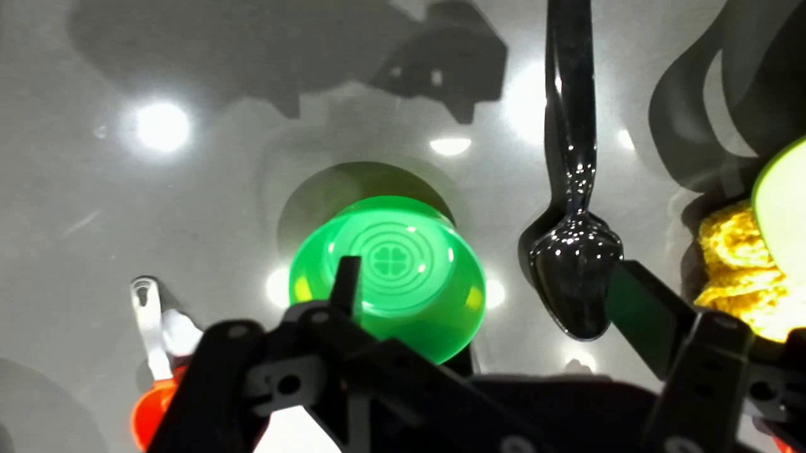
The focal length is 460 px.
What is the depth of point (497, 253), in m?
0.310
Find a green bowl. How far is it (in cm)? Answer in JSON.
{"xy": [420, 291], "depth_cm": 31.7}
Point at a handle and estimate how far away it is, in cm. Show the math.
Location: (569, 33)
Edges: (554, 106), (594, 105)
Apparent span = sqrt((594 - 554)^2 + (106 - 105)^2) = 40 px
Physical span: about 2.1 cm
Distance = focal length * physical span / apparent span = 460 * 2.1 / 40 = 24.1 cm
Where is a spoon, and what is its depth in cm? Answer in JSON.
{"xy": [577, 250], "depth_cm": 27.6}
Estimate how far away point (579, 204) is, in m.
0.268
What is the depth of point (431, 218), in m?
0.252
